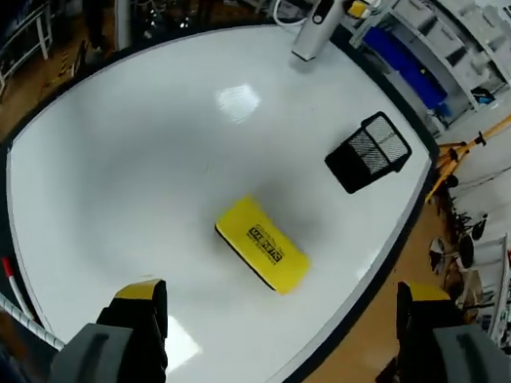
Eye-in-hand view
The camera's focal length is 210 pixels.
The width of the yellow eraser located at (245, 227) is 5.0 cm.
